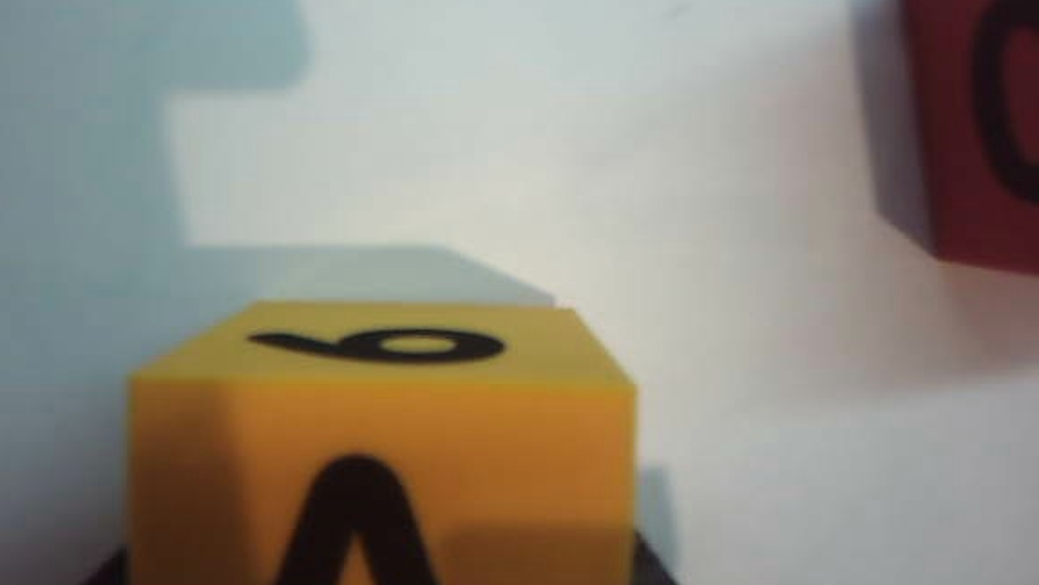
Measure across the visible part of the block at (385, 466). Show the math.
Actual size ~ 4.7 cm
Edge pixels: (129, 466), (632, 466)
Size in pixels = 632 - 129 = 503 px
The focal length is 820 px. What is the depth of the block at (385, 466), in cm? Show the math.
Depth = focal length * actual size / size in pixels = 820 * 4.7 / 503 = 7.7 cm
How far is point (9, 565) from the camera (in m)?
0.12
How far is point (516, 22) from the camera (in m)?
0.13
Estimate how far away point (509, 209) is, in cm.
13.3
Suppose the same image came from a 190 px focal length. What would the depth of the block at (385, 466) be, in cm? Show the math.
Depth = focal length * actual size / size in pixels = 190 * 4.7 / 503 = 1.8 cm
